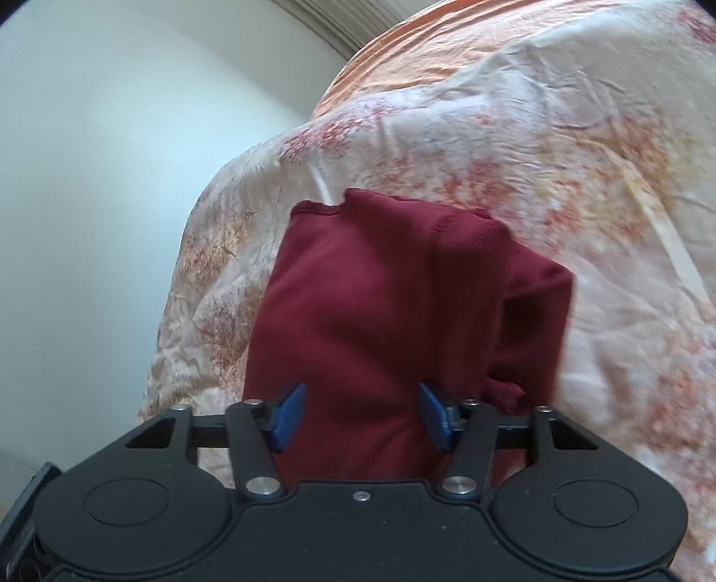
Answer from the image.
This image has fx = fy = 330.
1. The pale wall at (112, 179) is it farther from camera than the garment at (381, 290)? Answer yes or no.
Yes
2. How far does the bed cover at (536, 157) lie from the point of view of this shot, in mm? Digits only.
197
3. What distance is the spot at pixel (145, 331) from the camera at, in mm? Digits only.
1356
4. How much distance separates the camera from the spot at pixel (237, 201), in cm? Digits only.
54.3
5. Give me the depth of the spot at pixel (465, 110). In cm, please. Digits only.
24.9
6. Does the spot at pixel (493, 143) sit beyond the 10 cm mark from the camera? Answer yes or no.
Yes
